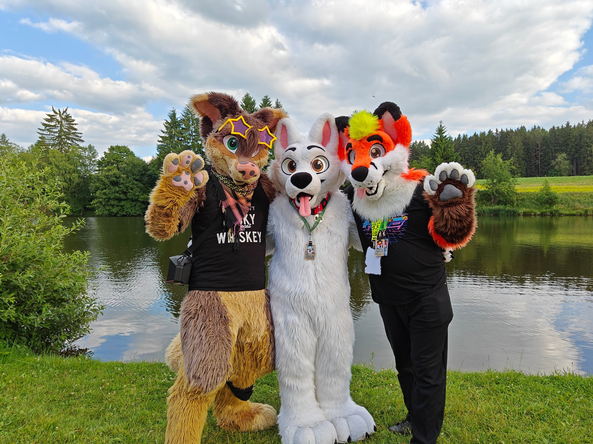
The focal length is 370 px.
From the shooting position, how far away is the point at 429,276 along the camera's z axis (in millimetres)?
2523

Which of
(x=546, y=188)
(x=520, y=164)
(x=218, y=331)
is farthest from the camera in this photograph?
(x=520, y=164)

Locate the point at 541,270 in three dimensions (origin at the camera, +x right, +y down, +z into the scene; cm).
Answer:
(820, 162, 1255)

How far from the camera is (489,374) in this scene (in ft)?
13.1

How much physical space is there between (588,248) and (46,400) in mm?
19949

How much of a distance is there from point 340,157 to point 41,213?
14.8 feet

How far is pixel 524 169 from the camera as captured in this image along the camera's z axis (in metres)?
65.4

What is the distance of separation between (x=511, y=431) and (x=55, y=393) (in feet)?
12.8

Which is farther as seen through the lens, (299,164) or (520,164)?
(520,164)

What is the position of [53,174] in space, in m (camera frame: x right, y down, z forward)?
(-25.58, -5.05, 39.50)

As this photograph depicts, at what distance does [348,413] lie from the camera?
273cm

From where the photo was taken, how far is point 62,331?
17.5 feet

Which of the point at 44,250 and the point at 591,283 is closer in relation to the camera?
the point at 44,250

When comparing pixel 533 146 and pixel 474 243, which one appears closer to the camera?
pixel 474 243

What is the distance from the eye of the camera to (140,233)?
78.3 ft

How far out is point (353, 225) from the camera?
9.57ft

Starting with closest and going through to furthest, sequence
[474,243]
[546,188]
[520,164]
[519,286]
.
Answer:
[519,286], [474,243], [546,188], [520,164]

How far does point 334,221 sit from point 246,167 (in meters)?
0.78

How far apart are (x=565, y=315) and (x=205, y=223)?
8641mm

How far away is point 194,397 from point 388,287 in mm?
1469

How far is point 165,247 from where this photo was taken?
59.3 feet

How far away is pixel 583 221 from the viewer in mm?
28438

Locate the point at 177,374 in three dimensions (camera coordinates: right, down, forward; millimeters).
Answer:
(-827, 1066, 2609)
